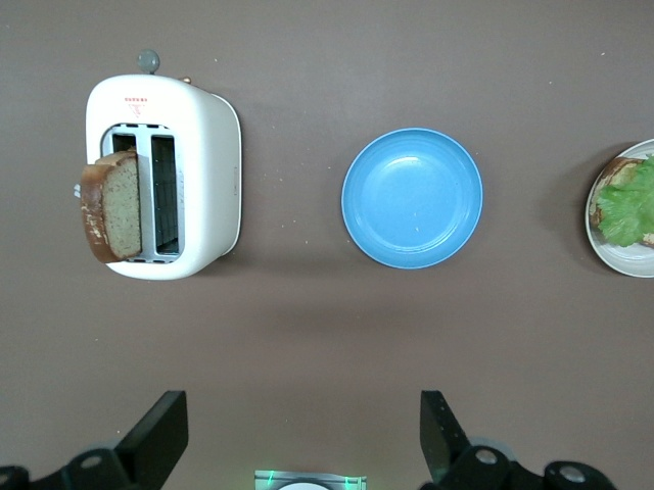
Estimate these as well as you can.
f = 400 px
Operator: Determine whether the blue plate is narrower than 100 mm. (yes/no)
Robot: No
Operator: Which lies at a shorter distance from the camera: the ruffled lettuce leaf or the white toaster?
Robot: The white toaster
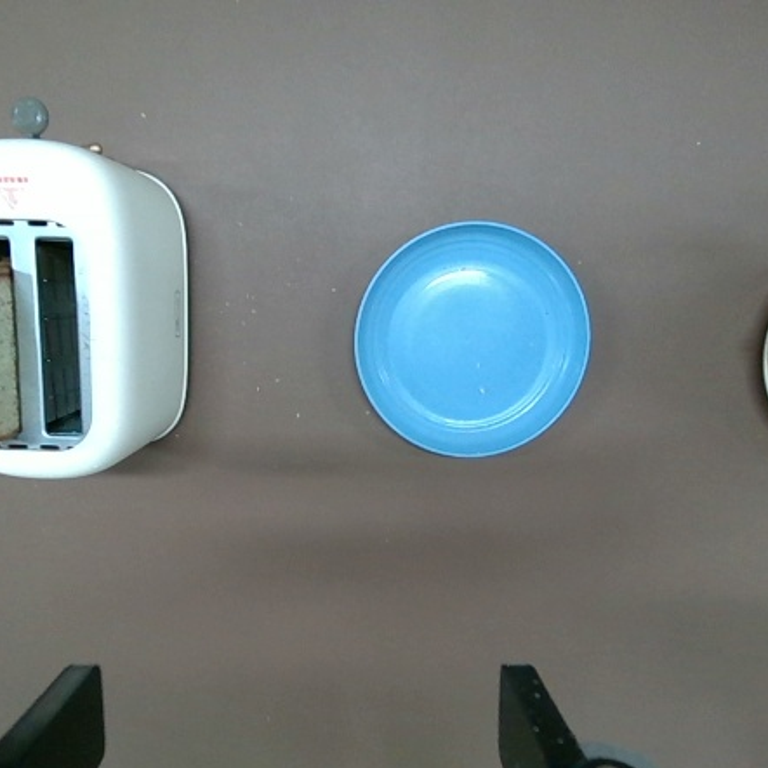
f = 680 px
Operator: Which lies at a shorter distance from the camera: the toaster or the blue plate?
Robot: The toaster
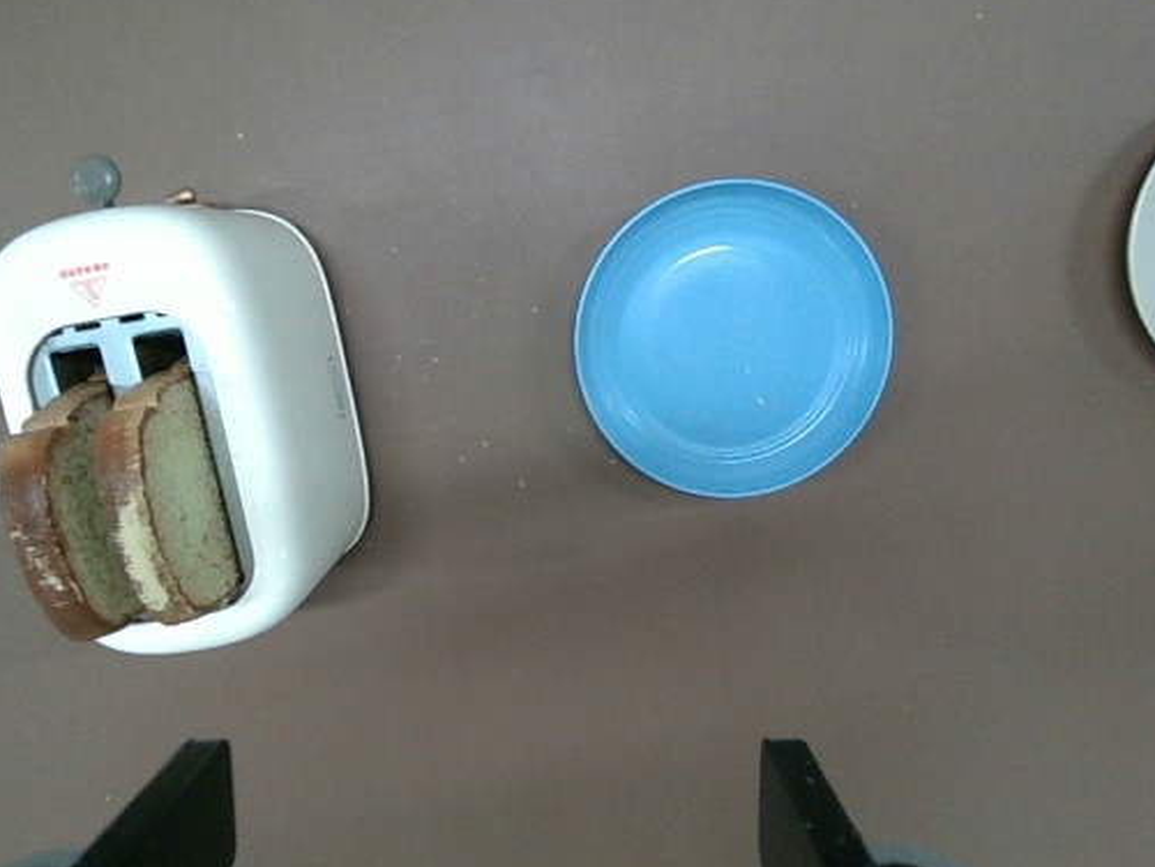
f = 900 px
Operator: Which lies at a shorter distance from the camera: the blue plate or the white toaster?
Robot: The white toaster
